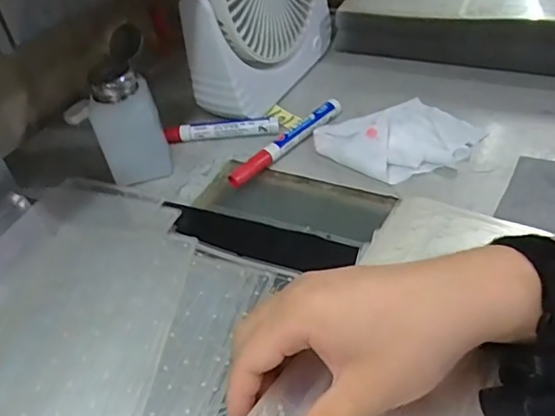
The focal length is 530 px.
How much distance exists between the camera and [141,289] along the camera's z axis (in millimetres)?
385

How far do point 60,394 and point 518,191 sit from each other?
35.5cm

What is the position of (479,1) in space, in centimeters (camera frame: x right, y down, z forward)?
(21.1, -21.5, 55.1)

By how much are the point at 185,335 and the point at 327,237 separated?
13.0 cm

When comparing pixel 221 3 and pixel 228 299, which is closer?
pixel 228 299

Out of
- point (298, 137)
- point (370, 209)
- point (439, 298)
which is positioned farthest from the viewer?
point (298, 137)

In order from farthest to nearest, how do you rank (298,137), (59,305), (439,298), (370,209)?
(298,137), (370,209), (59,305), (439,298)

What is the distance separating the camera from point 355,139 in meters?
0.479

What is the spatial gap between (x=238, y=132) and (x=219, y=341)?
0.790 feet

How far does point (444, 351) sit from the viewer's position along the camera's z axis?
0.244 metres

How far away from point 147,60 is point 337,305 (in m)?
0.503

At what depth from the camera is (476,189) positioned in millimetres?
436

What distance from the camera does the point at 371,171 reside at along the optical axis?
0.465 meters

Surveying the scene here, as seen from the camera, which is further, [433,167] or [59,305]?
[433,167]

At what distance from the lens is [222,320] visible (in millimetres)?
366

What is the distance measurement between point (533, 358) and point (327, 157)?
0.280 meters

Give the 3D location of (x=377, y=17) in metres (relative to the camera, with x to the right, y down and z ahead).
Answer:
(0.110, -0.210, 0.583)

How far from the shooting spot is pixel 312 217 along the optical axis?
42.9 cm

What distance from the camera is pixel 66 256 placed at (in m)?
0.411

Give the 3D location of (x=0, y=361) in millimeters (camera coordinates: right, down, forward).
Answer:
(-180, 99, 349)

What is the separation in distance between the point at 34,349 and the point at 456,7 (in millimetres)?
498

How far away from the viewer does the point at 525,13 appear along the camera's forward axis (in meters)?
0.518

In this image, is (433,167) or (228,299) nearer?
(228,299)
